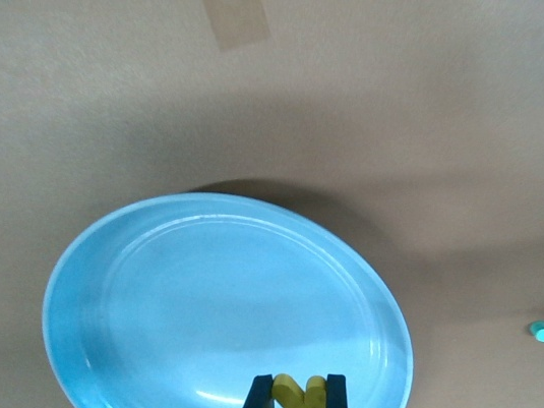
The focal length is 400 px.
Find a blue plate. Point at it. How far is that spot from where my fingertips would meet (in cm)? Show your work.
Where the fingertips would meet: pixel (299, 397), depth ≈ 16.4 cm
Blue plate: pixel (186, 295), depth ≈ 21.7 cm
Forward = object depth - fingertip depth = 21.7 - 16.4 = 5.3 cm
Right of the fingertips ≈ -6.6 cm
Down from the fingertips ≈ -3.6 cm
Straight-line distance = √(forward² + right² + down²) = √(5.3² + (-6.6)² + (-3.6)²) = 9.2 cm
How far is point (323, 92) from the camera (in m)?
0.175
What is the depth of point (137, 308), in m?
0.222
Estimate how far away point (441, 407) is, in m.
0.245
